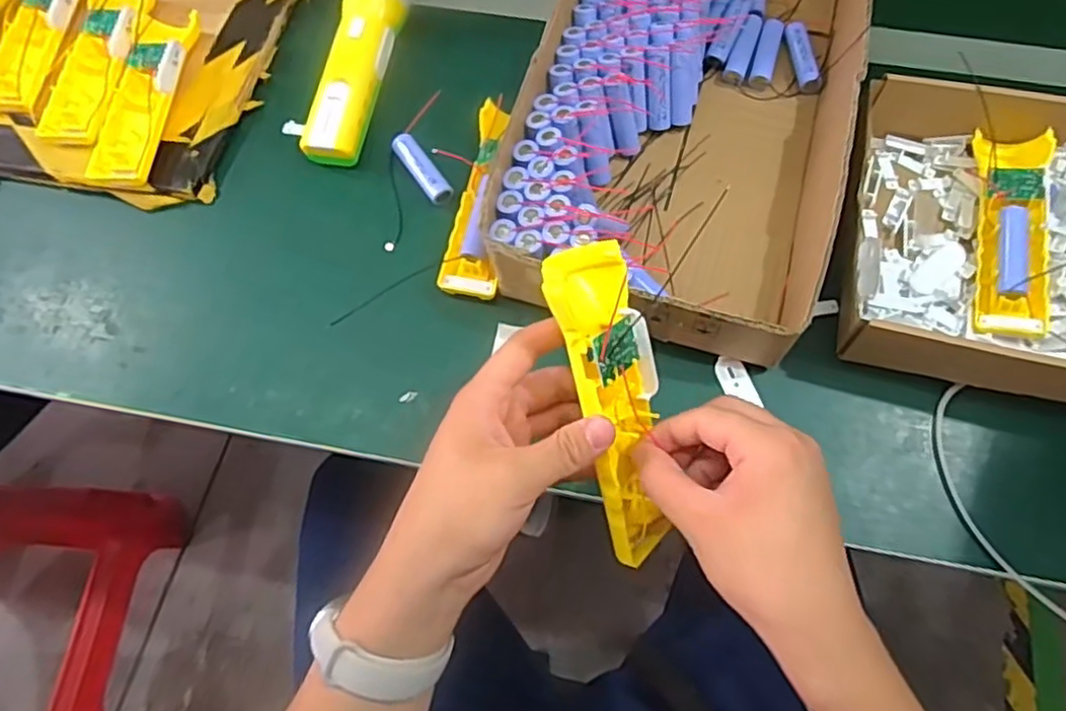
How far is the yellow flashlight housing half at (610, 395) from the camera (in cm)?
34.6
